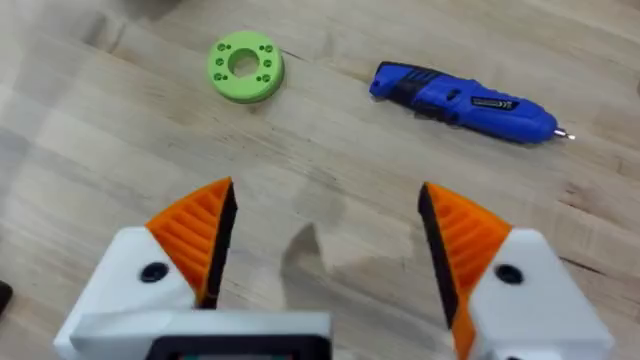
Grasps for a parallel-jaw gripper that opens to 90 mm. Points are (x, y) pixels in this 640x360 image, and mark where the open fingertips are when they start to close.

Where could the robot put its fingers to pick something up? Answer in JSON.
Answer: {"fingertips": [[206, 88], [246, 70]]}

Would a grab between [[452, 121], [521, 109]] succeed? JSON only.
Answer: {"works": false, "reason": "too_narrow"}

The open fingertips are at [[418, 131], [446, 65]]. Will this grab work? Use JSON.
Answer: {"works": true}

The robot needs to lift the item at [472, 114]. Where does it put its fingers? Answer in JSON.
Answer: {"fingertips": [[450, 133], [469, 77]]}

